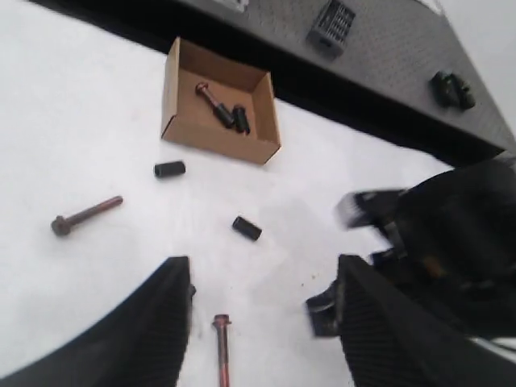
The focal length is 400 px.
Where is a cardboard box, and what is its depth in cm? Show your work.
Pixel: (210, 134)
Edge pixels: (164, 87), (276, 116)
Apparent span = sqrt((276 - 164)^2 + (116 - 87)^2) = 116 px
Actual span: about 15.6 cm
Depth = focal length * actual span / apparent span = 400 * 15.6 / 116 = 53.8 cm
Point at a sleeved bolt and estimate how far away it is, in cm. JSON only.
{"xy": [216, 106], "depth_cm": 55.8}
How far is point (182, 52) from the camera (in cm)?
56.0
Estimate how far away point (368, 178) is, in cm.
66.8
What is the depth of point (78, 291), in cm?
35.8
